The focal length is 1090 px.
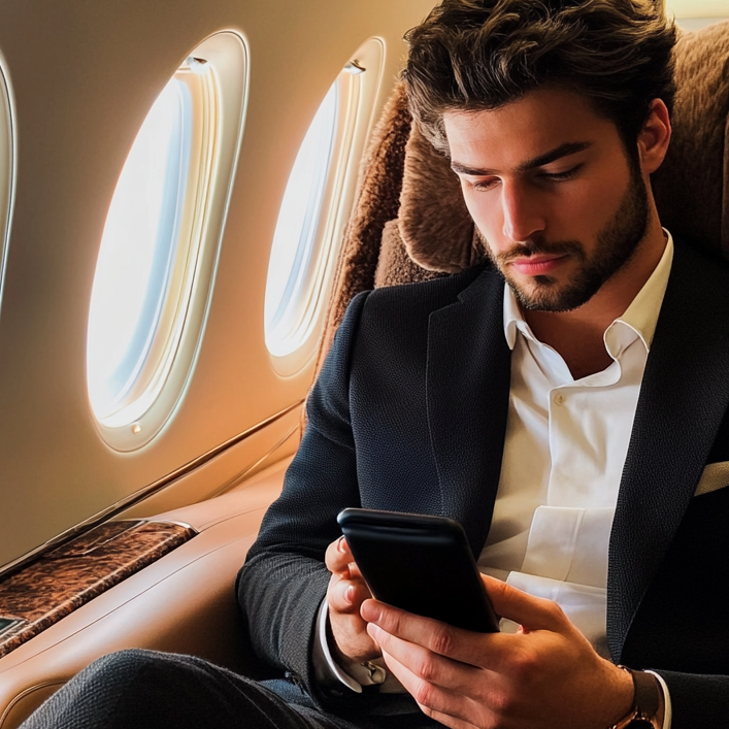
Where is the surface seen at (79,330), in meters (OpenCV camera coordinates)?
(-0.57, -0.07, 2.21)

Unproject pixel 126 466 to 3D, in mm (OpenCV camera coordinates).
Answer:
(-551, 237, 2516)

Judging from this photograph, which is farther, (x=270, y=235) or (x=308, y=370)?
(x=308, y=370)

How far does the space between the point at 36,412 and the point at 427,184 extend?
3.14 ft

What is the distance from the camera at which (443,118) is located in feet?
4.71

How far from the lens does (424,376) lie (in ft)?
4.93

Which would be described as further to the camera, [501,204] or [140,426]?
[140,426]

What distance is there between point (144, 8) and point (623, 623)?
1.35 meters

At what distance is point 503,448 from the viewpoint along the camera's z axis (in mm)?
1412

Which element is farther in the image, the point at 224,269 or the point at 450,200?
the point at 224,269

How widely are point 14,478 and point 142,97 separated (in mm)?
767

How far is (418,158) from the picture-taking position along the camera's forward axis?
168 centimetres

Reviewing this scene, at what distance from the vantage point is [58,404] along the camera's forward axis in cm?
221

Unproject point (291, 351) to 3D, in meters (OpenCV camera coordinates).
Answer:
(-0.24, -0.04, 3.55)

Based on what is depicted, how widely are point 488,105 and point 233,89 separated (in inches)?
51.7

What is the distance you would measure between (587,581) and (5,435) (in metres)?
1.22

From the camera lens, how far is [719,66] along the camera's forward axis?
1526 mm

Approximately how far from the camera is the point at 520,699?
1.01m

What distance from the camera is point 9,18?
1658 millimetres

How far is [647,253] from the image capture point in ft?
4.78

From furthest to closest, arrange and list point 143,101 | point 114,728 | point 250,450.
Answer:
point 250,450 > point 143,101 > point 114,728

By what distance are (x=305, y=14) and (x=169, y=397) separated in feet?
3.22

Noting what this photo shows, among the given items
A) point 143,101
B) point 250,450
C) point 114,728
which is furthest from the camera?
point 250,450
